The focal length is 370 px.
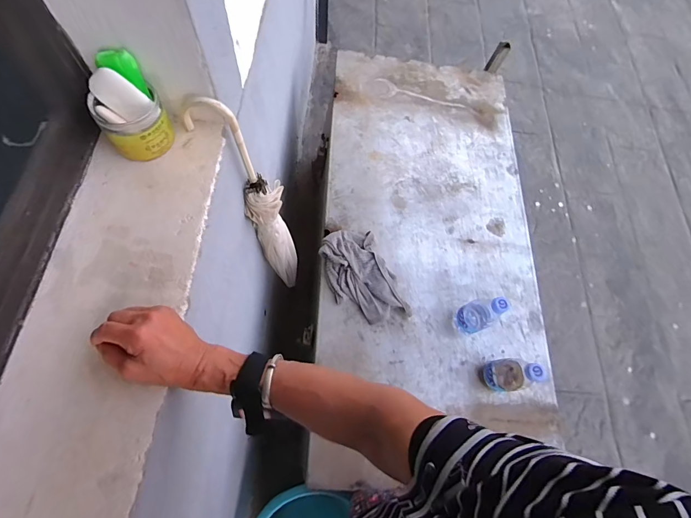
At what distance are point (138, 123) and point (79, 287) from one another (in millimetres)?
224

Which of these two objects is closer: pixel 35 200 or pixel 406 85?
pixel 35 200

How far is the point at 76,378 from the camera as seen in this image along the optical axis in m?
0.398

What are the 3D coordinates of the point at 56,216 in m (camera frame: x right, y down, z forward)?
(-0.370, -0.054, 0.456)

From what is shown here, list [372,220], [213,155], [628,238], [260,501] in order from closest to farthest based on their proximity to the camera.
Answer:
[213,155] < [372,220] < [260,501] < [628,238]

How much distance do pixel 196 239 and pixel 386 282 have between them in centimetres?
50.9

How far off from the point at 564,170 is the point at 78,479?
2213 mm

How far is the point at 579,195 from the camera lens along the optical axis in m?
1.913

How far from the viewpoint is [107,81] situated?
446mm

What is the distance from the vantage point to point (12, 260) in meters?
0.397

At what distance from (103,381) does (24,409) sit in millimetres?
84

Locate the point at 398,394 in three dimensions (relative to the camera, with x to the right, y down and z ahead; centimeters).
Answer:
(5.1, 13.1, 36.2)

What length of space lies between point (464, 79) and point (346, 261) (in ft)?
2.629

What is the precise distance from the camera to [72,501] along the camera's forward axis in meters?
0.363

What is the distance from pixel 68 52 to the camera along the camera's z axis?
451mm

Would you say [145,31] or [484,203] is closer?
[145,31]

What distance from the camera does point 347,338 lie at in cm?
86.0

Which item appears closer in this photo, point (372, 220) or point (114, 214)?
point (114, 214)

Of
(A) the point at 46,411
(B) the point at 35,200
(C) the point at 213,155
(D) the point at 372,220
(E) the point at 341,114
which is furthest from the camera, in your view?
(E) the point at 341,114

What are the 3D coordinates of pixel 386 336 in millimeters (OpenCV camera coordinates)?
(94, 182, 879)

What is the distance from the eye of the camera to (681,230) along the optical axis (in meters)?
2.107

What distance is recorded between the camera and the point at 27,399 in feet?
1.276

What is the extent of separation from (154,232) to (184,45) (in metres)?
0.234
